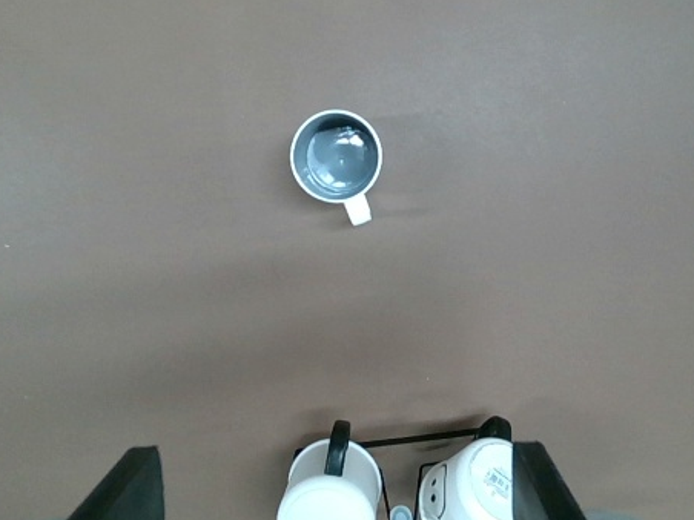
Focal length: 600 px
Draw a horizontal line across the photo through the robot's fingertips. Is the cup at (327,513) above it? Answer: No.
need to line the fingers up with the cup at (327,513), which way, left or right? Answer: Left.
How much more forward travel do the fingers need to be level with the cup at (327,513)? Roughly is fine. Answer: 336 mm.
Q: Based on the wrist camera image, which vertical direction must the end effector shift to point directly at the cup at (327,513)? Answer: Down.
